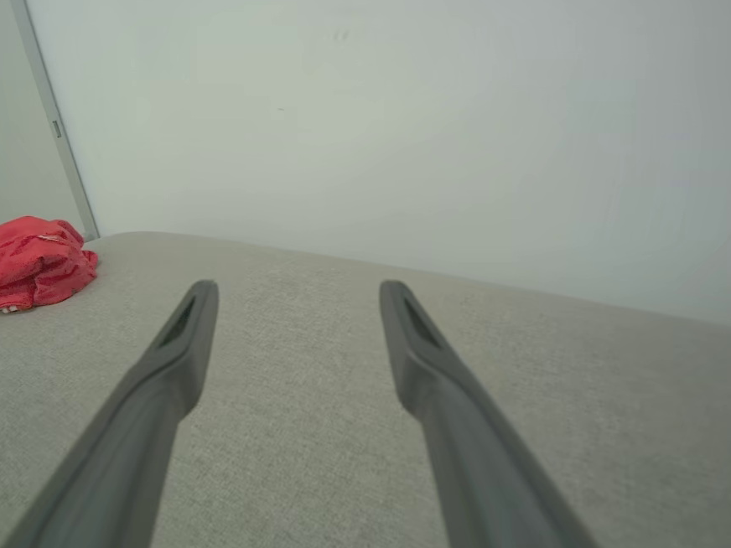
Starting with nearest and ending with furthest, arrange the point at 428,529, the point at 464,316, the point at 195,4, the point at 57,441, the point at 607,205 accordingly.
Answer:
the point at 428,529
the point at 57,441
the point at 464,316
the point at 607,205
the point at 195,4

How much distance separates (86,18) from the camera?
2.235ft

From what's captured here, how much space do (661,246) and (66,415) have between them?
0.617 m

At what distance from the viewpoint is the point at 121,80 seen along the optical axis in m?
0.712

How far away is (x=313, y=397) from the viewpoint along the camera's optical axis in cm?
27.5

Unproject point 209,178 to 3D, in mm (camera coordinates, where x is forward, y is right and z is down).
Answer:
(730, -292, -182)

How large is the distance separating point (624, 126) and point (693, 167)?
81 millimetres

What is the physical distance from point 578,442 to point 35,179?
3.454 ft

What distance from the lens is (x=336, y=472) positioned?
0.746 feet

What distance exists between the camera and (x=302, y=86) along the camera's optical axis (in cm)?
59.0

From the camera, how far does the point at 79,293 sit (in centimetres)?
40.4

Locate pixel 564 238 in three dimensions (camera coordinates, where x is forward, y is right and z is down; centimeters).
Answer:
(54.9, 24.3, -4.5)

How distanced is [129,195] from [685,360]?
3.100 ft

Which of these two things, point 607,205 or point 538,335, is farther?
point 607,205

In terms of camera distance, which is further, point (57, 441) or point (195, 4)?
point (195, 4)

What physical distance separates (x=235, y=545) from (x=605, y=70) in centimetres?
54.3

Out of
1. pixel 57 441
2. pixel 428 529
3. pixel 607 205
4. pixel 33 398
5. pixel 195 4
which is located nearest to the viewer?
pixel 428 529

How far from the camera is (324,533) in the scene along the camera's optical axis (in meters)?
0.199

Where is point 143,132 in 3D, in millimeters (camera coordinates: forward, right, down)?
(747, -438, -283)

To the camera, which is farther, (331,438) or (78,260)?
(78,260)

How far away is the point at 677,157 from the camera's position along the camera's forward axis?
47.5 centimetres

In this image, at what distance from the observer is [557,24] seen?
0.462 m

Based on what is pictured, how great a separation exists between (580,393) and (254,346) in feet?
0.754
